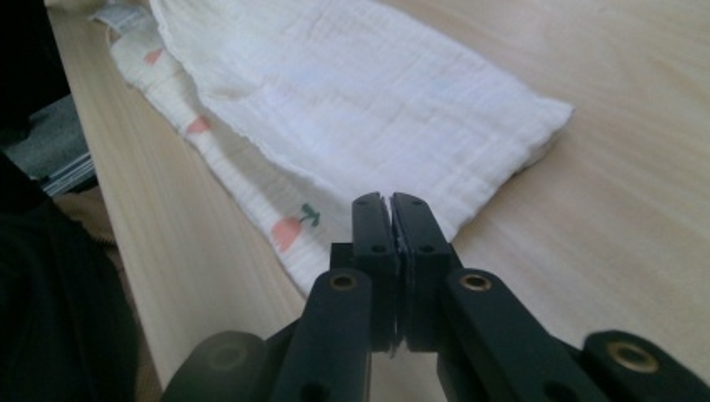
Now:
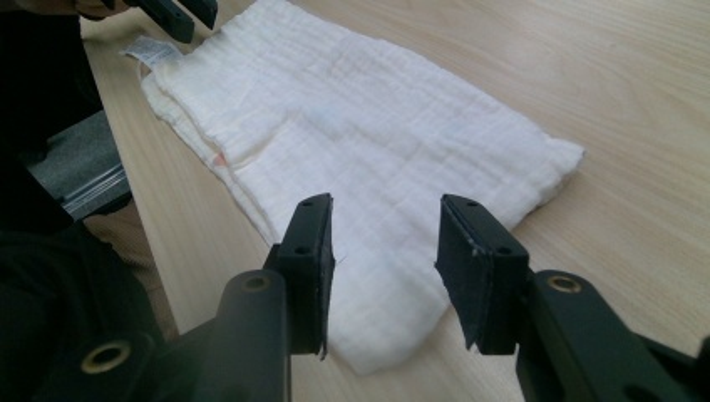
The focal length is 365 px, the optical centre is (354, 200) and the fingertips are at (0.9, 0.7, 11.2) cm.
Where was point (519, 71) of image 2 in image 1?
[503, 35]
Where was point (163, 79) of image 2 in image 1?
[133, 44]
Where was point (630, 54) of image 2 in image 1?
[618, 18]
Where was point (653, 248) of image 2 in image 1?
[633, 221]
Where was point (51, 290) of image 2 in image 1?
[13, 271]
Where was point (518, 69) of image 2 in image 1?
[501, 34]
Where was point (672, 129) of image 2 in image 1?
[658, 97]
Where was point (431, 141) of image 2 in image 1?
[414, 102]
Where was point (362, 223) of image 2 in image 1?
[343, 185]
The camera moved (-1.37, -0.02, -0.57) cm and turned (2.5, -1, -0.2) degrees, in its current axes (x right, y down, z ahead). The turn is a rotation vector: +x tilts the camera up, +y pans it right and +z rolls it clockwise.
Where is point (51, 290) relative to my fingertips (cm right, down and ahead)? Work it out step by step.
Match in image 1: (13, 271)
Lens distortion: small
Corrected for the turn = (13, 271) rotated by (-2.5, 1, 0.2) degrees = (21, 285)
Disparity in x = 21 - 51 = -30 px
Pixels from centre = 21 - 354 = -333 px
Depth = (focal length * move right - pixels from centre * move ahead) / disparity = (365 * (-1.37) - (-333) * (-0.57)) / (-30) = (-500.05 - 189.81) / (-30) = -689.86 / (-30) = 23.0 cm
Right of the camera ~ -19.3 cm
Down from the camera ~ 5.7 cm
From the fingertips = (right, down, depth) - fingertips = (-19.3, 5.7, 23.0) - (0.9, 0.7, 11.2) = (-20.2, 5.0, 11.8) cm
Would closing now pinch that exact spot? no
